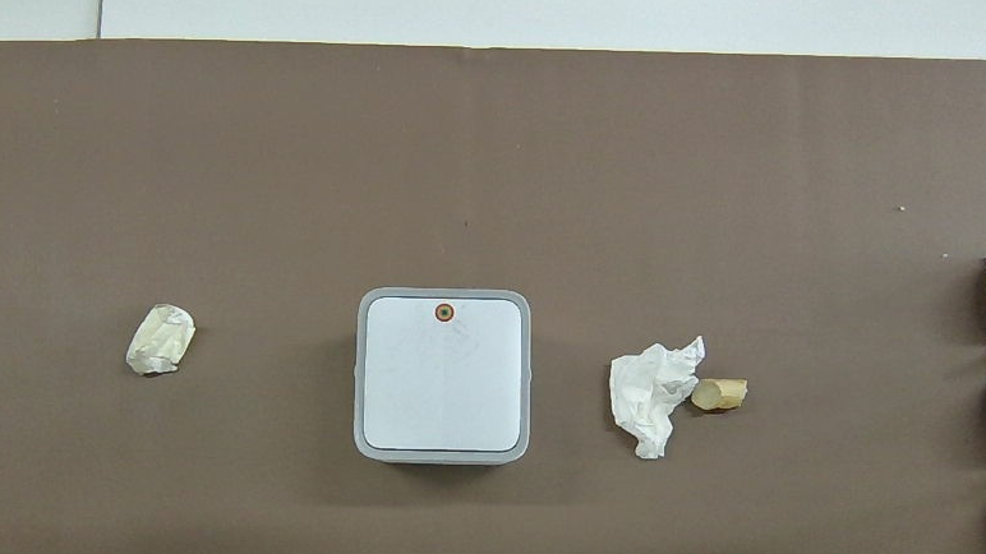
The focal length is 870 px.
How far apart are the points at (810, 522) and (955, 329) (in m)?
0.252
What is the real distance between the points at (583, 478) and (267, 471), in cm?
31.3
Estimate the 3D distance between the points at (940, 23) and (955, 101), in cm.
8.9
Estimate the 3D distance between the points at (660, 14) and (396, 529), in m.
0.614
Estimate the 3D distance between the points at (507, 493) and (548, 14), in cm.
51.2
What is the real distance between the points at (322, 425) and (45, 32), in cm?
51.9
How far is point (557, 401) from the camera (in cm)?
88.2
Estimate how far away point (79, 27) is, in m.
0.930
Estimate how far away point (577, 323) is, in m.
0.892
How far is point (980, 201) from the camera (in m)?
0.914
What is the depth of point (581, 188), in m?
0.914
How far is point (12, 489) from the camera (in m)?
0.855
